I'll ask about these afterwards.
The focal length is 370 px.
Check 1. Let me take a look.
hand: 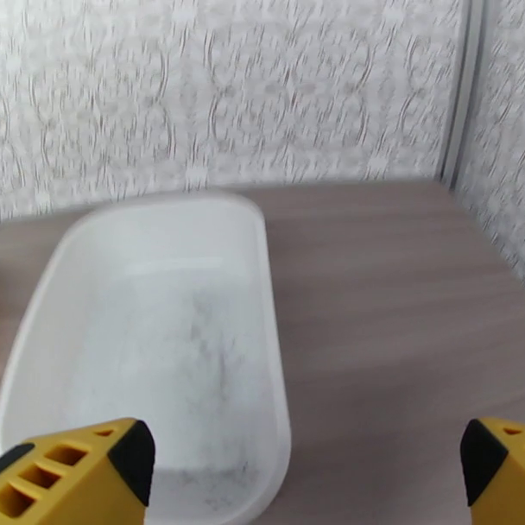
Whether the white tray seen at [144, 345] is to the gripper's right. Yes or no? no
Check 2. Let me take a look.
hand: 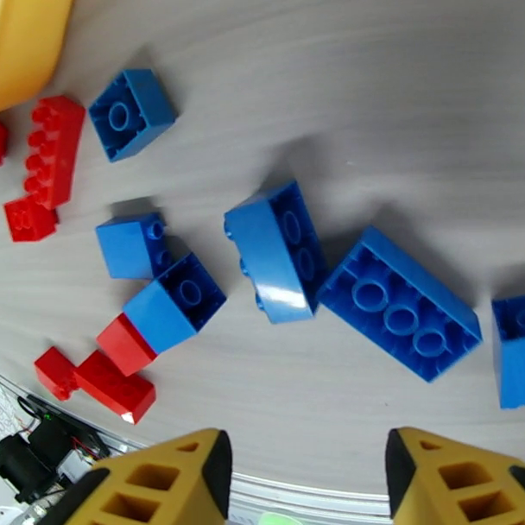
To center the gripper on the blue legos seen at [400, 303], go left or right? right
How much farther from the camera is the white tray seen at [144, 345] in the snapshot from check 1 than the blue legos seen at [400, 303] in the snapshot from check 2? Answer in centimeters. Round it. 11
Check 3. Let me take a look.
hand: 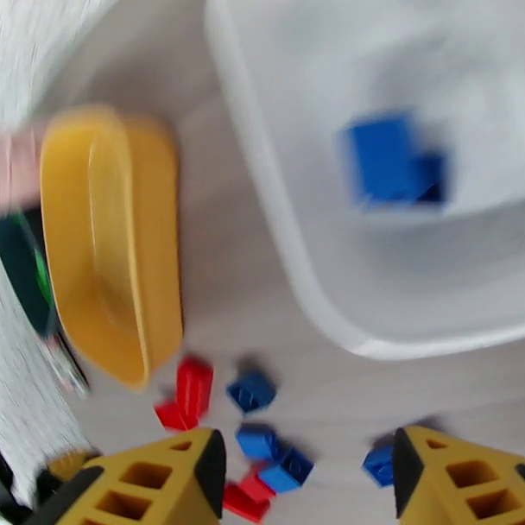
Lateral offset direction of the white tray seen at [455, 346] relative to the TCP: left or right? right
